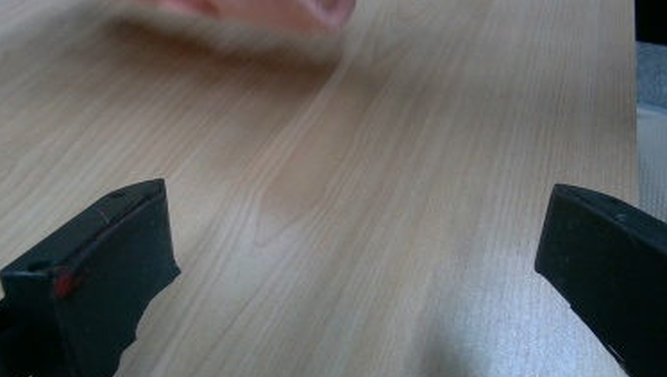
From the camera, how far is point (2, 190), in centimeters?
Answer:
16.8 cm
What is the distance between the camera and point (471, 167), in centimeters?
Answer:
16.8 cm
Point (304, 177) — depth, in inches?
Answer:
6.6 in
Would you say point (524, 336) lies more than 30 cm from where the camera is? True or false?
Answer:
false
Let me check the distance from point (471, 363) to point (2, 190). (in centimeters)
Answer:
20.4 cm
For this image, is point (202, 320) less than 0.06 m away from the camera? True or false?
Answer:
false
